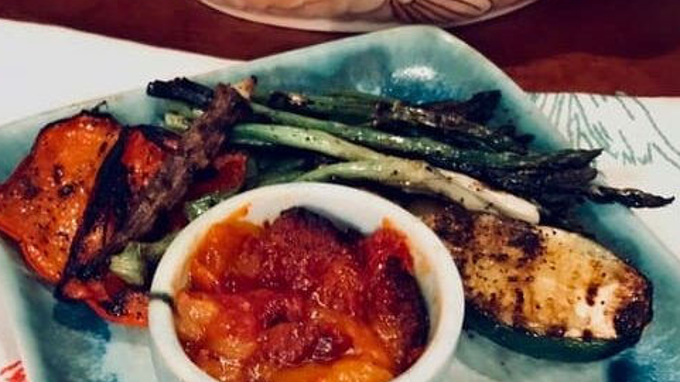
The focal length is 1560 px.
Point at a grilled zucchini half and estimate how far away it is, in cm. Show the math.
Position in the image: (542, 286)
Edges: (412, 207), (641, 334)
Size in pixels = sqrt((641 - 412)^2 + (334 - 207)^2) = 262 px
Real size: about 8.4 cm
Depth = focal length * real size / size in pixels = 1560 * 8.4 / 262 = 50.0 cm
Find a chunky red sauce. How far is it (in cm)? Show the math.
Position in the image: (300, 307)
Edges: (176, 302), (427, 316)
Size in pixels = sqrt((427 - 176)^2 + (316 - 302)^2) = 251 px
Real size: about 7.6 cm
Depth = focal length * real size / size in pixels = 1560 * 7.6 / 251 = 47.2 cm
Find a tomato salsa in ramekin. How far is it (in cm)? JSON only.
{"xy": [301, 330], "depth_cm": 46.1}
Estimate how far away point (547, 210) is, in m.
0.523
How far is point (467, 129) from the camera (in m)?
0.538
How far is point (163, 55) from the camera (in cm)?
62.0
